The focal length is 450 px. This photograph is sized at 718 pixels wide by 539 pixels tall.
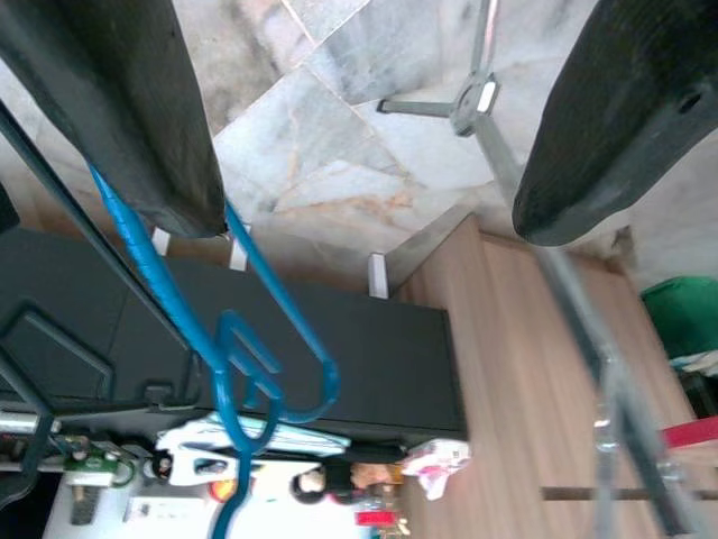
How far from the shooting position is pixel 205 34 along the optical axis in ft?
2.67

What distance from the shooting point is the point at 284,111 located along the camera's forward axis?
954 mm

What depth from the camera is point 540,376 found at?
1.00 meters

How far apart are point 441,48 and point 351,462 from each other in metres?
0.96

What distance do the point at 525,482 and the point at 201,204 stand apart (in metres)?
0.96

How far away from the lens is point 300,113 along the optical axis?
0.96 m

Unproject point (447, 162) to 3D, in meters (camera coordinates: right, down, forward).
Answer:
(0.209, -0.280, 1.073)

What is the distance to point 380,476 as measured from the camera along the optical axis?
1.12m

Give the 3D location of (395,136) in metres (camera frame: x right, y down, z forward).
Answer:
(0.080, -0.323, 1.012)

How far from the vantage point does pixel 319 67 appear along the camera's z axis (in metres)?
0.87

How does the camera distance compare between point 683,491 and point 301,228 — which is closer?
point 683,491

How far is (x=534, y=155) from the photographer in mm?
90

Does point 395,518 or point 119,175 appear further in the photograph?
point 395,518

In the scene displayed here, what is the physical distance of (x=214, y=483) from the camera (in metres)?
1.07

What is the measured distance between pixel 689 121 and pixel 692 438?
489mm

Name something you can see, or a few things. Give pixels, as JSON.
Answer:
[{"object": "blue hanger", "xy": [241, 372]}]

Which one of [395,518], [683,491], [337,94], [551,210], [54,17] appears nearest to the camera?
[54,17]

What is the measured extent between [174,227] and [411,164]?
3.412ft
